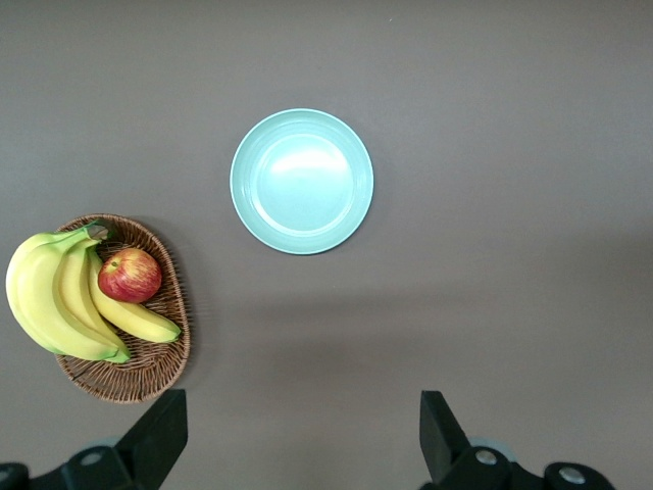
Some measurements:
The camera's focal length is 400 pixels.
[request] When packing a bag, which of the plate @ (302, 178) or the apple @ (130, 276) is the less bulky item to fit in?
[reply] The apple.
[request] Suppose you set the apple @ (130, 276) and the plate @ (302, 178) one over the other. Which one could be fully concealed beneath the other, the apple @ (130, 276) or the plate @ (302, 178)?
[reply] The apple.
